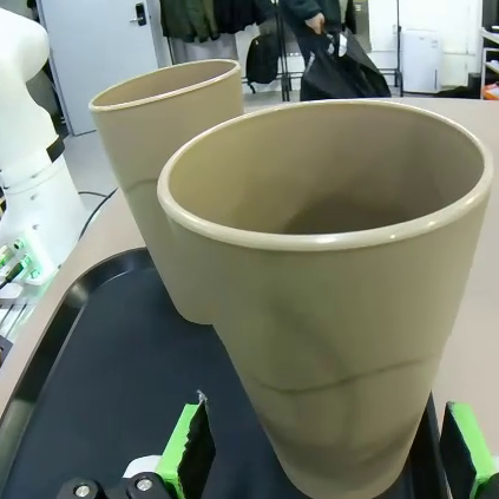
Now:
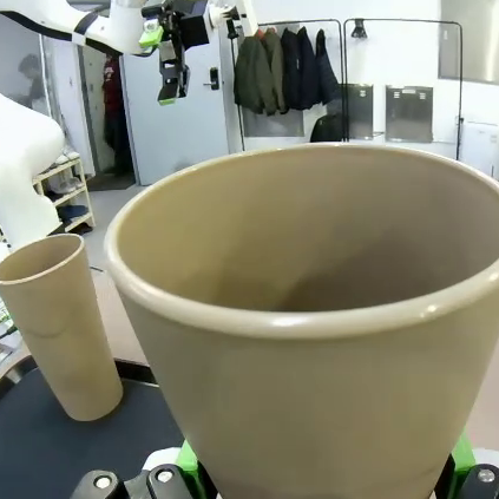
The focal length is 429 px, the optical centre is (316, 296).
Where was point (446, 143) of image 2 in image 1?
[386, 51]
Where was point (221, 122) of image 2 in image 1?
[151, 55]
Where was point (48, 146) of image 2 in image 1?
[39, 45]
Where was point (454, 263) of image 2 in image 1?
moved
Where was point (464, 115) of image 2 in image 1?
[402, 23]
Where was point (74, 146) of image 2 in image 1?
hidden
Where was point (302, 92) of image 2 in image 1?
[234, 13]
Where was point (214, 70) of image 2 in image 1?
[139, 5]
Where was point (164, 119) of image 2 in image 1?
[91, 63]
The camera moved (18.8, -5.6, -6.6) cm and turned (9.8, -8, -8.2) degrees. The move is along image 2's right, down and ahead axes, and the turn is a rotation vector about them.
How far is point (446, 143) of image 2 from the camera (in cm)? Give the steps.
In image 1: (386, 51)
Lens distortion: too large to triangulate
Depth by eye ≈ 361.6 cm
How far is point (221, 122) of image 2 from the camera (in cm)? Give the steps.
In image 1: (151, 55)
Lens distortion: too large to triangulate
Depth by eye ≈ 364.3 cm
